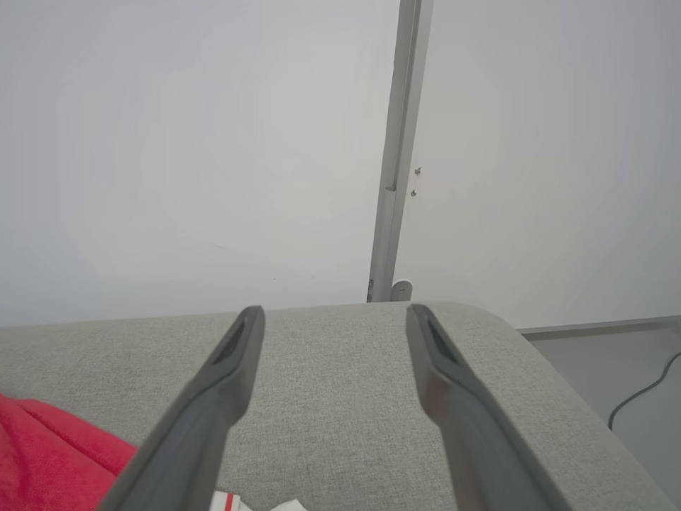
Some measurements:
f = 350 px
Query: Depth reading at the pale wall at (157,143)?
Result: 0.437 m
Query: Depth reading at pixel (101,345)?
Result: 0.349 m
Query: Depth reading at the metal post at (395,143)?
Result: 0.540 m
